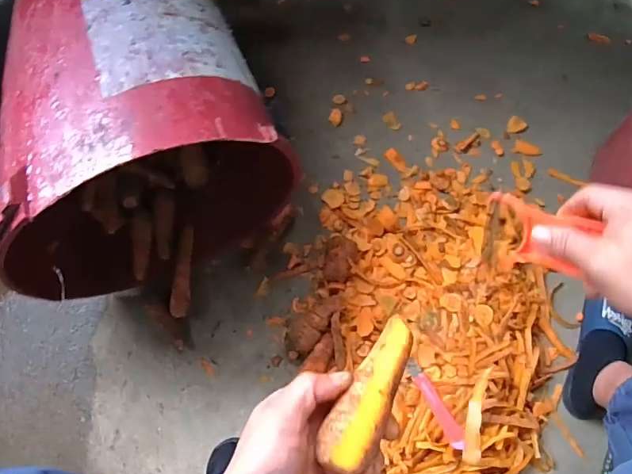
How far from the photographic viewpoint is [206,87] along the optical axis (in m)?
0.559

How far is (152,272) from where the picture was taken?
31.76 inches

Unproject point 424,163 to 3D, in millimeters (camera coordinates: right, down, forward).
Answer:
(192, -137, 863)

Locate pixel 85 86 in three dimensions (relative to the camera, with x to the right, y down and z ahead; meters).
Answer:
(-0.275, -0.192, 0.523)

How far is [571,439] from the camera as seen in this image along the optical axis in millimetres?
714

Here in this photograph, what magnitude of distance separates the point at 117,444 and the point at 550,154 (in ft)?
3.210

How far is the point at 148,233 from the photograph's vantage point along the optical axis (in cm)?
80.2

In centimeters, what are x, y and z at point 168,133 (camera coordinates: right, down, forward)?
(-16.1, -11.7, 51.2)

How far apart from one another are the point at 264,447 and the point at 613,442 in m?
0.456

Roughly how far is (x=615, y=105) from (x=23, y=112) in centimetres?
108.2

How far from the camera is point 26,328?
2.728 feet

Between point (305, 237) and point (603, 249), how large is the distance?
0.582 metres

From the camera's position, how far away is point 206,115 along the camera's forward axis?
532 mm

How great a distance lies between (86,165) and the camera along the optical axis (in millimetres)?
487

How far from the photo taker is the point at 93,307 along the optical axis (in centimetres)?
83.0

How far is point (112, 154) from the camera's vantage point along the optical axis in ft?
1.606
